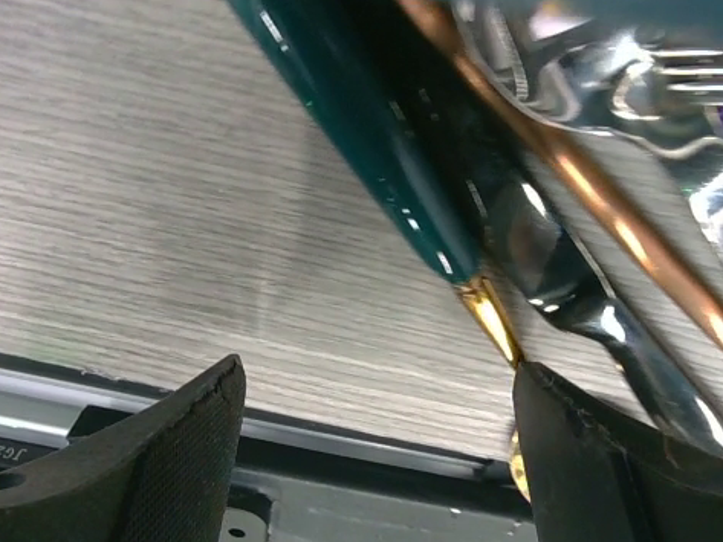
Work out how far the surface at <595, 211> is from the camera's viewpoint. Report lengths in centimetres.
12.0
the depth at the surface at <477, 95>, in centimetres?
11.2
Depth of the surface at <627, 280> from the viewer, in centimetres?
13.4
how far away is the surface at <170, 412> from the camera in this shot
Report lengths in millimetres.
110
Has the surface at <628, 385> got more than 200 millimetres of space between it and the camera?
no
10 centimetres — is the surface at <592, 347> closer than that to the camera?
no
